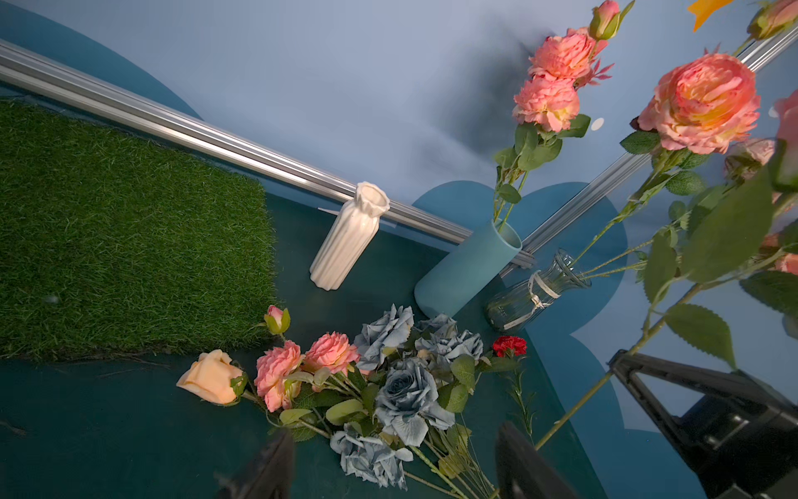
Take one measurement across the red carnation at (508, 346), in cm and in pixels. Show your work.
True size ≈ 6.7 cm
Opposite edges: (493, 346), (526, 346)
Apparent size = 526 - 493 = 33 px
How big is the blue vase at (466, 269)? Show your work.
True size ≈ 21.6 cm
Opposite edges: (422, 311), (511, 228)
Apparent size = √((511 - 422)² + (311 - 228)²) = 122 px
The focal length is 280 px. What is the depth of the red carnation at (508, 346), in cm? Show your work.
Distance = focal length · true size / apparent size = 280 · 6.7 / 33 = 56.8 cm
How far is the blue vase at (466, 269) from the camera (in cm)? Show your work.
Distance = focal length · true size / apparent size = 280 · 21.6 / 122 = 49.6 cm
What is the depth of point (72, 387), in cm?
24.8
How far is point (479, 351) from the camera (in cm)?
35.5
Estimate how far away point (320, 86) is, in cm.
42.4
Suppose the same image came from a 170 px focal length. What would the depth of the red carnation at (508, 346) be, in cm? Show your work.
Distance = focal length · true size / apparent size = 170 · 6.7 / 33 = 34.5 cm
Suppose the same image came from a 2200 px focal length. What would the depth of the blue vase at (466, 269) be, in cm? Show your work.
Distance = focal length · true size / apparent size = 2200 · 21.6 / 122 = 389.5 cm
